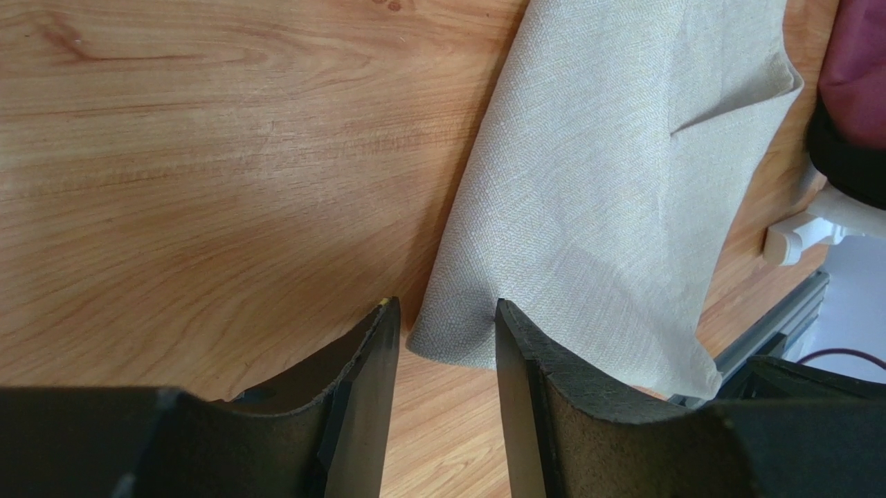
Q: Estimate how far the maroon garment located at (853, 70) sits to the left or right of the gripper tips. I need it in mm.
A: right: 334 mm
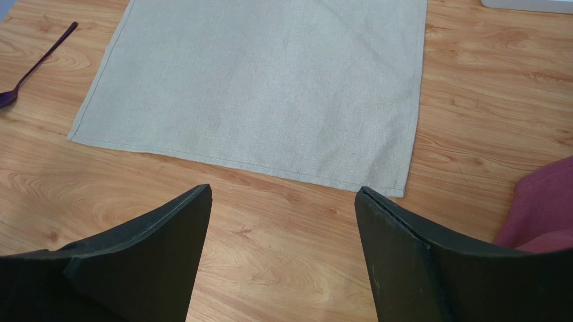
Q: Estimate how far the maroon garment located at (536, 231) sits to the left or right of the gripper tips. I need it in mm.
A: right: 256 mm
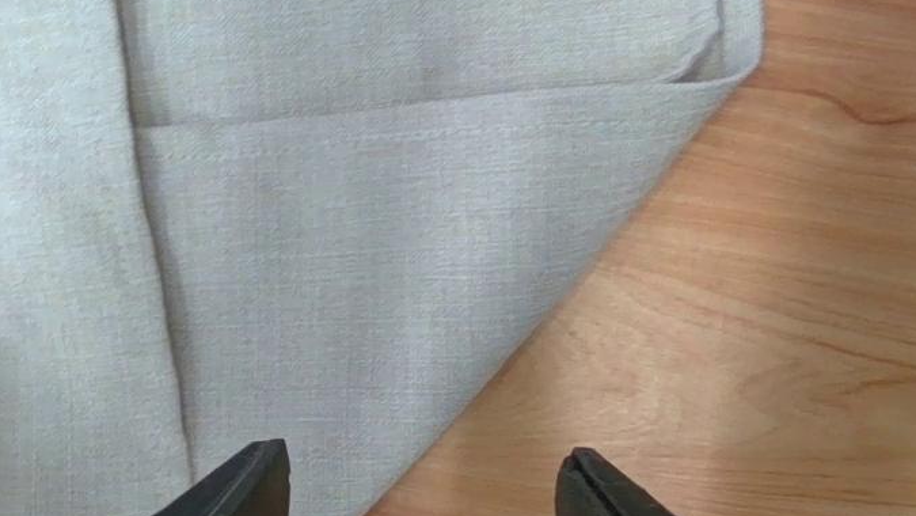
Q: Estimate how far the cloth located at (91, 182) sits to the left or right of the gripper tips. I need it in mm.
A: left: 89 mm
